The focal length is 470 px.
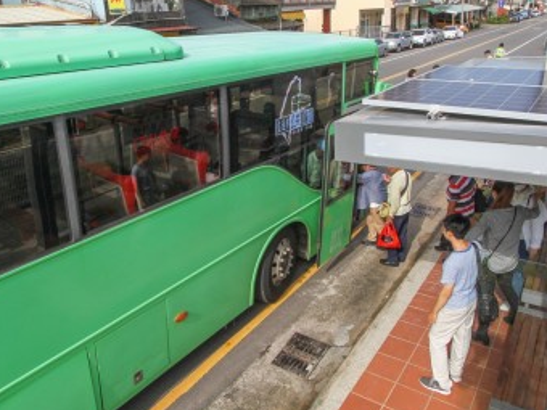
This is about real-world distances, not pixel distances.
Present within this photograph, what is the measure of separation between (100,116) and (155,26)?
1856 cm

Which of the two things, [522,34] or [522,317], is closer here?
[522,317]

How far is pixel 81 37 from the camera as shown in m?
3.78

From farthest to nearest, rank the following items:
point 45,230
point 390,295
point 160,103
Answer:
point 390,295
point 160,103
point 45,230

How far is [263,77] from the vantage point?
512cm

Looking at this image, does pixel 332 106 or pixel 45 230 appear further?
pixel 332 106

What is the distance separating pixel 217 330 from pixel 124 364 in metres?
1.44

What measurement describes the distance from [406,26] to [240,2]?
39.2 meters

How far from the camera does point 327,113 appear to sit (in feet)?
21.5

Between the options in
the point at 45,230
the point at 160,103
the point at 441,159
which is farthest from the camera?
the point at 160,103

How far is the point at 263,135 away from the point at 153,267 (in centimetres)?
201

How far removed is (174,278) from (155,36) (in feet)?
7.73

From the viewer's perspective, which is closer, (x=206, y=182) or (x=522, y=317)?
(x=206, y=182)

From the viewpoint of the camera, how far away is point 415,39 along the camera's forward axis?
4092 centimetres

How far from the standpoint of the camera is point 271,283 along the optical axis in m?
6.12

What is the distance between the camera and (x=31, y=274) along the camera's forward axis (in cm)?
327

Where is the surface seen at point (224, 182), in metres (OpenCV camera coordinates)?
(-0.53, -0.25, 4.88)

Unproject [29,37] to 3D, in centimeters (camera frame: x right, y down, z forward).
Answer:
(-197, -135, 352)

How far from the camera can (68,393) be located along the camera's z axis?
3.71 m

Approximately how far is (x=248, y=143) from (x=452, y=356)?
2.94 m

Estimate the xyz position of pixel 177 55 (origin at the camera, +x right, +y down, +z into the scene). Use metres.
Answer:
(-0.94, -1.47, 4.40)

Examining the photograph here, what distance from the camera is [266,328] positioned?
234 inches

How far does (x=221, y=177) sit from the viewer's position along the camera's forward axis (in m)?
4.90
